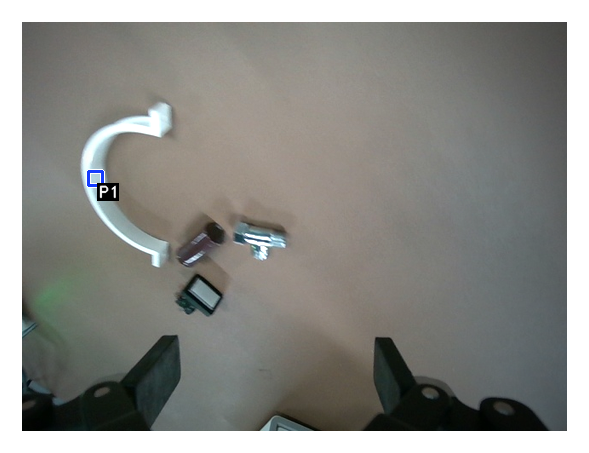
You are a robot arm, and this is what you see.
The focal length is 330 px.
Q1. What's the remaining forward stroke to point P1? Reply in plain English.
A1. Around 21.9 centimetres to go.

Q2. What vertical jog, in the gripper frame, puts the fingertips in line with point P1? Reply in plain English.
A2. Target offset 10.1 centimetres up.

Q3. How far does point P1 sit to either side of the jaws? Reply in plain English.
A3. Around 22.0 centimetres to the left.

